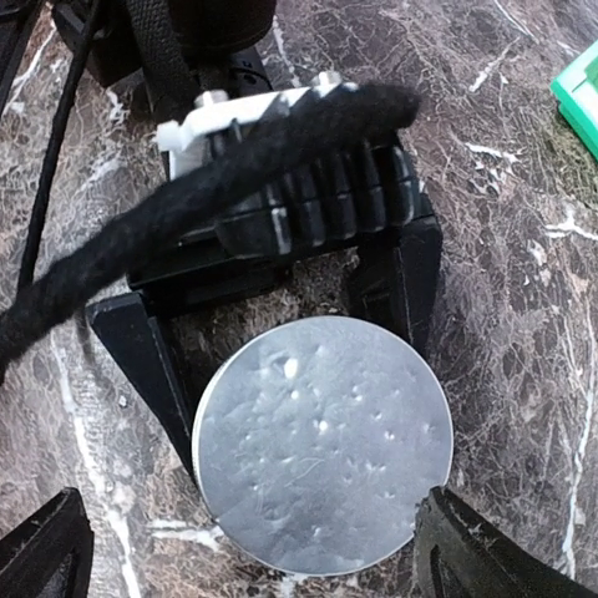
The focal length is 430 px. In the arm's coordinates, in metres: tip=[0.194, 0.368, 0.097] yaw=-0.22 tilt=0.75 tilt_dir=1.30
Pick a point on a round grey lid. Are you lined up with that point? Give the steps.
Round grey lid: pixel (323, 462)
Going straight down, the gripper lands at: (250, 500)
Offset right in the picture: about 0.022 m
Offset up in the picture: about 0.011 m
Picture right, in the arm's axes = (cos(yaw), sin(yaw)) = (cos(-0.22), sin(-0.22)) = (0.976, -0.218)
Picture up, in the arm's axes = (-sin(yaw), cos(yaw)) = (0.218, 0.976)
Move = offset right * picture right + offset up * picture up = 0.022 * (0.976, -0.218) + 0.011 * (0.218, 0.976) = (0.024, 0.006) m
Target = tip + move = (0.194, 0.368) + (0.024, 0.006) = (0.218, 0.374) m
Length of the move = sqrt(0.024^2 + 0.006^2) = 0.025 m
Lined up (within 0.02 m)? 0.025 >= 0.02, so no
